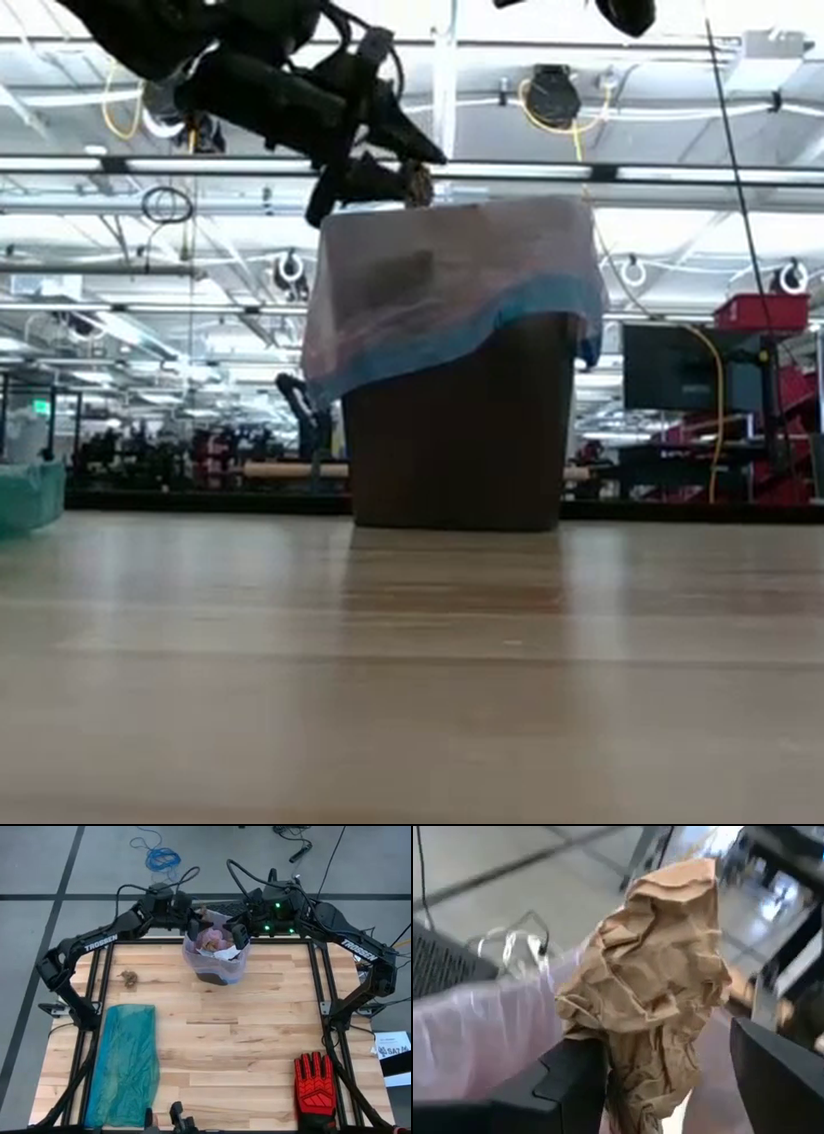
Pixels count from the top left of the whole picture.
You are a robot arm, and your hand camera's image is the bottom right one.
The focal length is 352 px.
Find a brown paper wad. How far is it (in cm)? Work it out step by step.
Position in the image: (652, 991)
Endpoints: (571, 978), (703, 1026)
Size in the image = sqrt((703 - 571)^2 + (1026 - 978)^2) = 140 px
True size ≈ 3.6 cm
Depth = focal length * true size / size in the image = 352 * 3.6 / 140 = 9.1 cm
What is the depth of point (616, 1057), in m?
0.091
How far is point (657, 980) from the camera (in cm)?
8.6
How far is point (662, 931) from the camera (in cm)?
8.7
